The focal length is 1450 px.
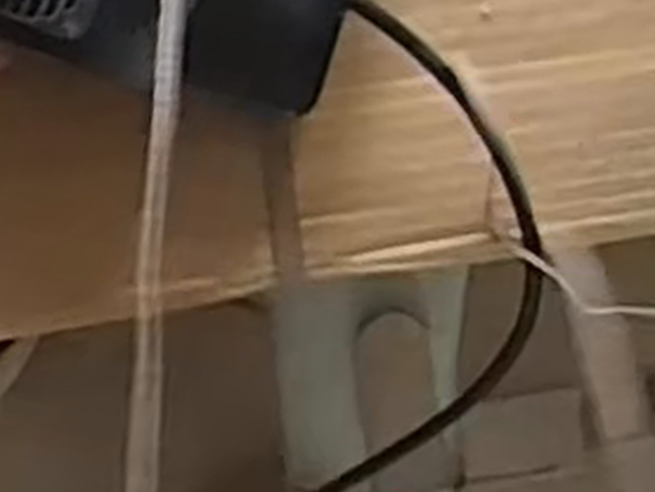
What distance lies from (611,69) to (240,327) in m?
0.180

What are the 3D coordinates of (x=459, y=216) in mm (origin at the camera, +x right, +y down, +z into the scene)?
(40, -9, 454)

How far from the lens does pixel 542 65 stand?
45.1 centimetres

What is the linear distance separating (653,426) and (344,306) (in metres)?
0.134

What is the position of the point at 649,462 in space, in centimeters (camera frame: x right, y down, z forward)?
(12.7, 8.5, 60.1)

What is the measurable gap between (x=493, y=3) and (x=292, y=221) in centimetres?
9.0

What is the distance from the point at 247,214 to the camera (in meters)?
0.444

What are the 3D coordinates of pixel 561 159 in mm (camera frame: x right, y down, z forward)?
(72, -27, 459)

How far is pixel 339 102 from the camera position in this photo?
1.455 feet

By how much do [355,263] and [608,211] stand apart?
0.081 m

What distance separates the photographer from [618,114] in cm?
46.0

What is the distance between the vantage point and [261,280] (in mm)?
449

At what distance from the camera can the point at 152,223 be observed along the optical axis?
0.338 meters

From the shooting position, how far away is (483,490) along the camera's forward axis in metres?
0.587

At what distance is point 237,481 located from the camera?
0.560 meters

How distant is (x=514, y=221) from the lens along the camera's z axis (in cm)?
45.3

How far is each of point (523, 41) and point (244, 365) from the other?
180 millimetres
